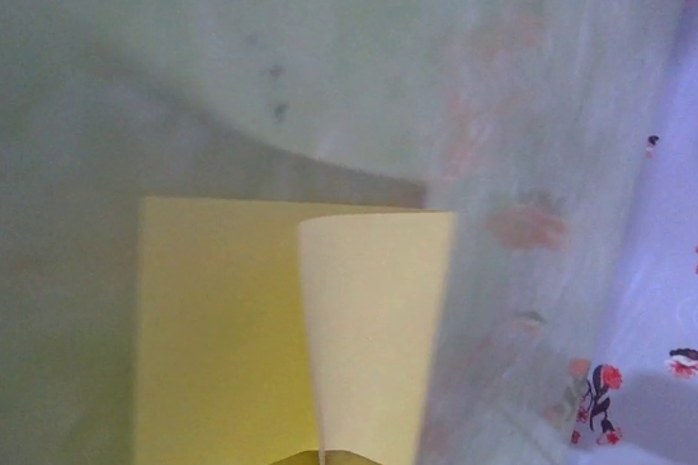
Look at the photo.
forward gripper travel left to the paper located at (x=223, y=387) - 7 mm.
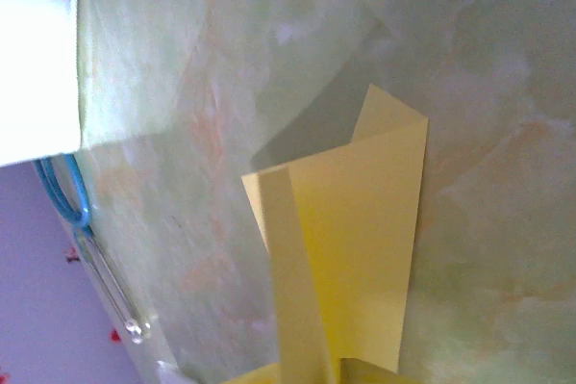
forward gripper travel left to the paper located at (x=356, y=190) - 37 mm.
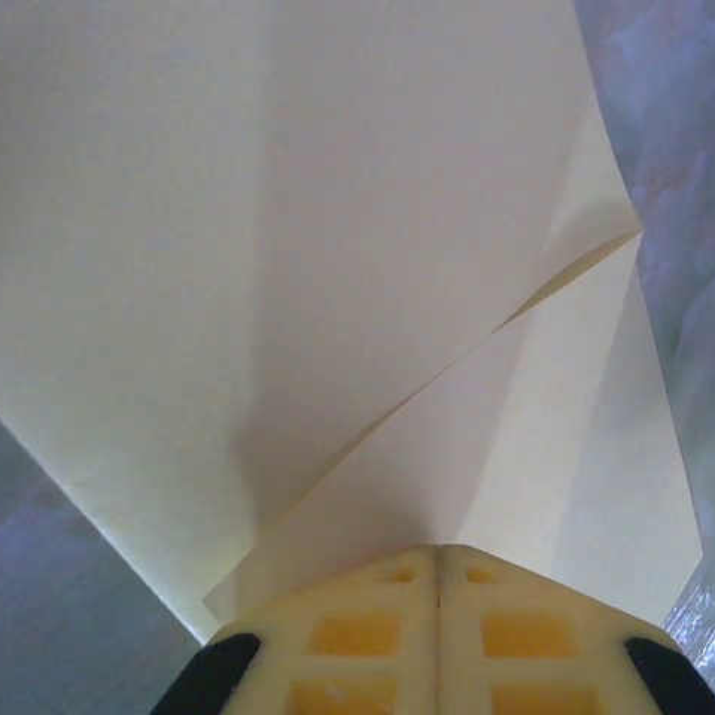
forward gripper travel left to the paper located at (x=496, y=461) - 12 mm.
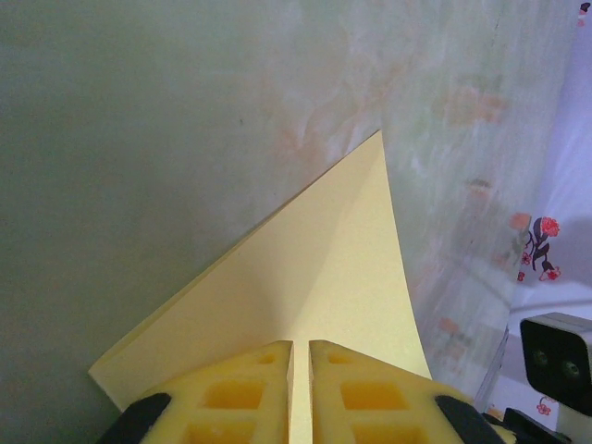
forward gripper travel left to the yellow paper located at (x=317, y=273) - 16 mm.
